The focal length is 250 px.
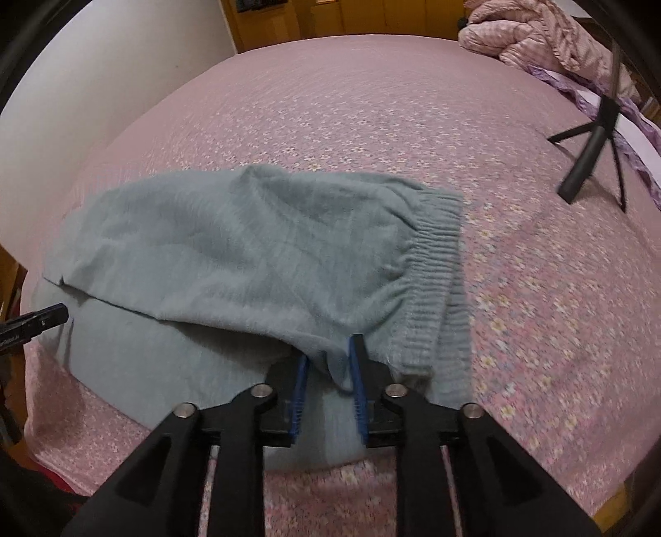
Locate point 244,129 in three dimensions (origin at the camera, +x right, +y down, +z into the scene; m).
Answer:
(-0.113, -0.206, 0.287)

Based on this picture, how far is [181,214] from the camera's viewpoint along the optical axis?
180 millimetres

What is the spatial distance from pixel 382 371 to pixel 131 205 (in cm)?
29.3

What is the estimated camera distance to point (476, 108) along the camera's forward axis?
0.25 m

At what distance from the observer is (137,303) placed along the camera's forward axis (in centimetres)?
15.9

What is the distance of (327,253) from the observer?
0.464 feet

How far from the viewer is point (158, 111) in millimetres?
572

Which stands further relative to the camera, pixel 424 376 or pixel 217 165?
pixel 217 165

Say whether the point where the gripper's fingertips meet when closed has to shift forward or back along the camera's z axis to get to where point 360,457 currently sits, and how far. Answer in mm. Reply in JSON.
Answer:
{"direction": "back", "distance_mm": 29}

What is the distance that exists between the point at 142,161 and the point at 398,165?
443 mm

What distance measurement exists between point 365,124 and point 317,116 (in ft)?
0.22

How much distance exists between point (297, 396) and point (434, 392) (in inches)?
2.62

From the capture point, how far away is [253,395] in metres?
0.07

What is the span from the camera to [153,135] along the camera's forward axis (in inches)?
16.30

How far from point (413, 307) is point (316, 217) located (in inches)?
3.15

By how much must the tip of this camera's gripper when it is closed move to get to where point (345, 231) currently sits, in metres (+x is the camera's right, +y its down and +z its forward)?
(0.009, -0.065, 0.017)

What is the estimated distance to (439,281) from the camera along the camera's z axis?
122mm

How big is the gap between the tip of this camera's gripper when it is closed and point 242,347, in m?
0.05

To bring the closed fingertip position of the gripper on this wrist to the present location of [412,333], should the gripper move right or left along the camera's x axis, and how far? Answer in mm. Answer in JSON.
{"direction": "right", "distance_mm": 38}

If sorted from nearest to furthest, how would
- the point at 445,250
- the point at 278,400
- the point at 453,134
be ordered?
the point at 278,400
the point at 445,250
the point at 453,134

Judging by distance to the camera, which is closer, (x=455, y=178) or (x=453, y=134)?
(x=455, y=178)

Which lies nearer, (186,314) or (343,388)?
(343,388)

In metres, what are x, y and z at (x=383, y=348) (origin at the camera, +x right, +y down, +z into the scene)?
(0.026, 0.032, 0.114)

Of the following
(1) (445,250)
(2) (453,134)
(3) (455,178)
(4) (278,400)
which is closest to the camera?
(4) (278,400)

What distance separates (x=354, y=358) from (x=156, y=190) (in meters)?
0.24

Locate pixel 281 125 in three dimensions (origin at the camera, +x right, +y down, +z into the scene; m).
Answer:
(-0.058, -0.194, 0.271)

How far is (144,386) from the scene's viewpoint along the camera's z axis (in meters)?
0.13
